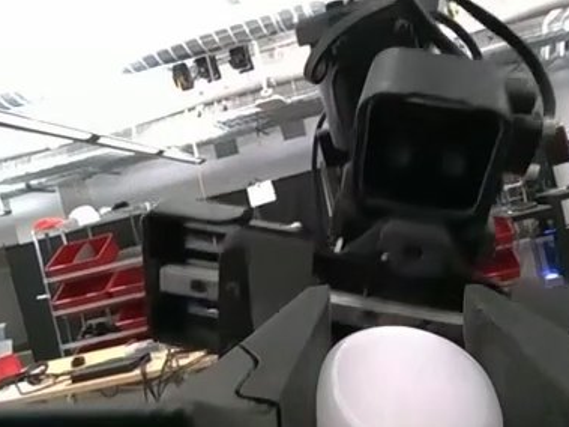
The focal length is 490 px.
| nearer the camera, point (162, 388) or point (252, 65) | point (162, 388) |
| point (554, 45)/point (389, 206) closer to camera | point (389, 206) |
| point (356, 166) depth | 0.17 m |
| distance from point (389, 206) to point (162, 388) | 2.01 m |
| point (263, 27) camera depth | 4.51 m |
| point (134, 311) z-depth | 4.68 m |
